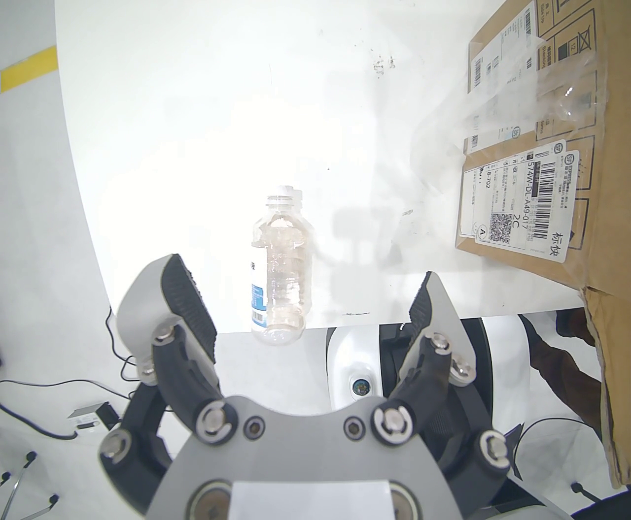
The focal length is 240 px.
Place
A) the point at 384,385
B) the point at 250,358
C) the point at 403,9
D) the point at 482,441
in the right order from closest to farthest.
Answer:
the point at 482,441
the point at 403,9
the point at 384,385
the point at 250,358

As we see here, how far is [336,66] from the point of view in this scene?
0.258m

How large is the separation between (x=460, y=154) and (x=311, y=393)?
1.059m

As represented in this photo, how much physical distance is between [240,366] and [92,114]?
986 mm

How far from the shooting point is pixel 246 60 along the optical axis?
0.864 ft

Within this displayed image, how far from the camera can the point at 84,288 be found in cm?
103.4

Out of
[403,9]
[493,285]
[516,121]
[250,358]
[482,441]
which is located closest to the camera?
[482,441]

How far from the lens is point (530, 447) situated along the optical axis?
1076 mm

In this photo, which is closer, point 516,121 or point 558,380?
point 516,121

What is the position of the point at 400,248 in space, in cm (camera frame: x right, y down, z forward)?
(11.8, -1.7, 29.7)

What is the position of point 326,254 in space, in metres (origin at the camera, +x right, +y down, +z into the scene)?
(0.025, -0.010, 0.304)

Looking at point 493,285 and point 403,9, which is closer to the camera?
point 403,9

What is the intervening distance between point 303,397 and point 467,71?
1.158 m

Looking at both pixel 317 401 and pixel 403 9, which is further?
pixel 317 401

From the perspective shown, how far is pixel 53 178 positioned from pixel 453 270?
150.2 cm

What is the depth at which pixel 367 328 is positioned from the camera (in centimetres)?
64.8

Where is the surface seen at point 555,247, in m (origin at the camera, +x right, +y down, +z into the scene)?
(0.171, -0.010, 0.151)

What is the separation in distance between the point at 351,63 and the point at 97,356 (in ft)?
5.062

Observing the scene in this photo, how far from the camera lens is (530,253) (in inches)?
6.87

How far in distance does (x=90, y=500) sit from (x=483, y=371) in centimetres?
237.8

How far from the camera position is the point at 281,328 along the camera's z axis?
26.6 centimetres

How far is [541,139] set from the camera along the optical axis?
0.158 m

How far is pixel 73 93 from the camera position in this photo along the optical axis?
0.927 feet
